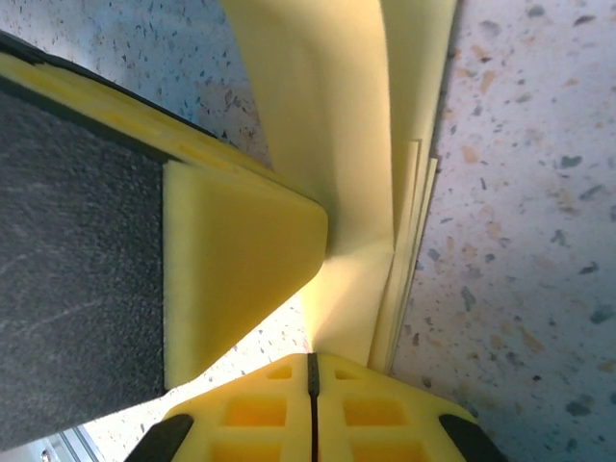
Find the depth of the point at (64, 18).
147 mm from the camera.

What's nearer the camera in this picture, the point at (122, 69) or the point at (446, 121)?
The point at (446, 121) is nearer the lens.

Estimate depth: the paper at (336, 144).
I'd say 74 mm.

